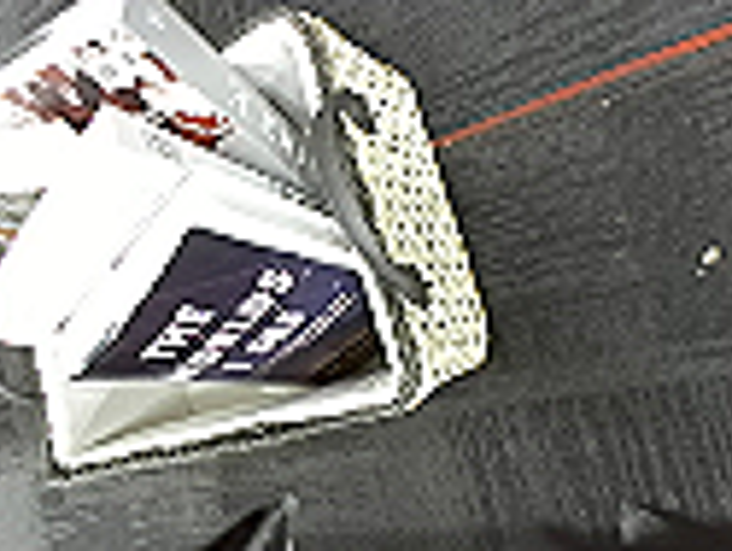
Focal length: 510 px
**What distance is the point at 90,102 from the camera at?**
332mm.

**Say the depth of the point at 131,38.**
289mm.

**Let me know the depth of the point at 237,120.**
352mm.

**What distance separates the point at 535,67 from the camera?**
436mm.

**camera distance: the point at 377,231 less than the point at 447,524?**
Yes.

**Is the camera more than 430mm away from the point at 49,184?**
No.

